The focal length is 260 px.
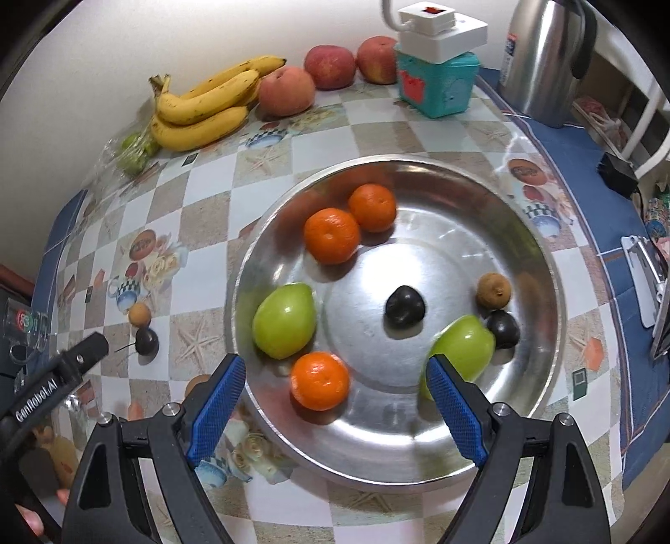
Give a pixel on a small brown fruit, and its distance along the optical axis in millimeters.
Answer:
(494,289), 145 millimeters

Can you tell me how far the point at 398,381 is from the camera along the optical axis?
0.518ft

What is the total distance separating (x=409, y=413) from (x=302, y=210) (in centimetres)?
16.3

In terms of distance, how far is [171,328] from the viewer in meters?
0.198

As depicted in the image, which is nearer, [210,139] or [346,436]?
[346,436]

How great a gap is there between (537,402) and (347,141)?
274 millimetres

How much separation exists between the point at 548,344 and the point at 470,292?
71 mm

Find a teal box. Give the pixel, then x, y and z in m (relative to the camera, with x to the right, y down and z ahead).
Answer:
(436, 84), at (0.105, -0.209, 0.186)

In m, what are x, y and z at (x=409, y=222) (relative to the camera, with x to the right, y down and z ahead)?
(0.059, -0.051, 0.192)

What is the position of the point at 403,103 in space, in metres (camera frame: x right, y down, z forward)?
(0.086, -0.226, 0.248)

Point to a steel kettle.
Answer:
(545, 58)

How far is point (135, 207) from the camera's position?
26.4 cm

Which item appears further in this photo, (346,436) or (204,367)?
(204,367)

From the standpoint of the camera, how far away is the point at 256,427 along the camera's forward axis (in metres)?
0.160

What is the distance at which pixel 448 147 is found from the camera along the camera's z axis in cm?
21.3

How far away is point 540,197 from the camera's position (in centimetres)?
18.0

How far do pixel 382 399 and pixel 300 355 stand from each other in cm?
6.3

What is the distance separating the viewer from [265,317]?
0.494 ft

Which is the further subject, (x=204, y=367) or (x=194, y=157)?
(x=194, y=157)

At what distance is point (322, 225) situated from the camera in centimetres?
16.5

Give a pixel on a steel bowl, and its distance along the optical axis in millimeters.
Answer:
(539, 234), 139 millimeters
